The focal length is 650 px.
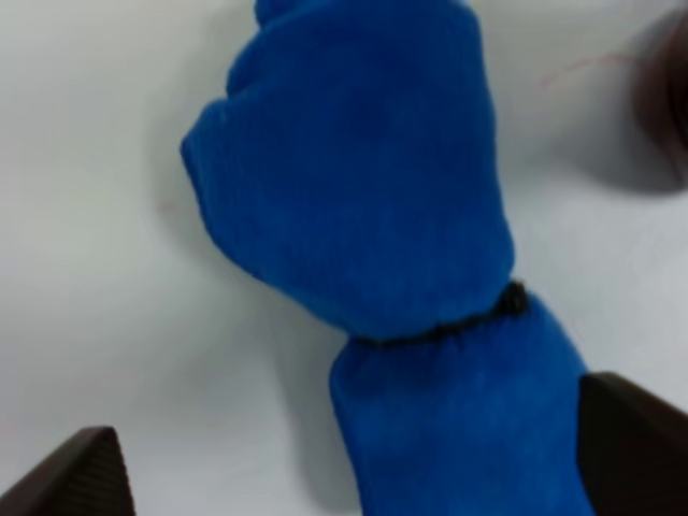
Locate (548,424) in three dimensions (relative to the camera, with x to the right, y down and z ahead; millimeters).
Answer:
(50, 41, 161)

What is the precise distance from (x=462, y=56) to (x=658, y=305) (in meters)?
0.10

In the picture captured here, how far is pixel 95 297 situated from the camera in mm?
201

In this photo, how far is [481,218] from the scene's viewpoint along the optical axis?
0.15 m

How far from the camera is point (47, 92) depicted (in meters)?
0.19

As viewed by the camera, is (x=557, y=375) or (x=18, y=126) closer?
(x=557, y=375)

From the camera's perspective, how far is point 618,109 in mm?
188

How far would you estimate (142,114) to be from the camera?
19.1 centimetres

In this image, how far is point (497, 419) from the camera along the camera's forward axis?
0.16m

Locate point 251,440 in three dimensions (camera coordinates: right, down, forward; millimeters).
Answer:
(-29, 58, 207)

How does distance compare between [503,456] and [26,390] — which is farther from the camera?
[26,390]

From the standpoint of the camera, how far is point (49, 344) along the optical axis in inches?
7.99

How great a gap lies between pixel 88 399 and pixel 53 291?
3.5 cm

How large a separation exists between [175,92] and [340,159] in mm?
69

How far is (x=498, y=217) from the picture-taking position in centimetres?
15.1

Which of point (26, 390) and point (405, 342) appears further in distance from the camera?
point (26, 390)

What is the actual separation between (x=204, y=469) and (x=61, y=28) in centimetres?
13.8

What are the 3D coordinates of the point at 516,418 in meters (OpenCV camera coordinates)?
(0.042, 0.040, 0.160)

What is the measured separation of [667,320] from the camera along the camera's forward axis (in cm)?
19.7

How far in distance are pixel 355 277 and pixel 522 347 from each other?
0.145 ft

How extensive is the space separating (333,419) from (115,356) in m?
0.07
